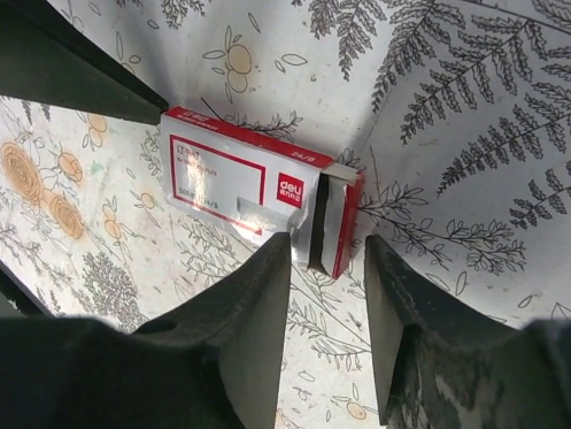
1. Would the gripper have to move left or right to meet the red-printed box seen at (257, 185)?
My answer: left.
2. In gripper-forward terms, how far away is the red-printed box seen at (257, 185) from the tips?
17 millimeters from the fingertips.
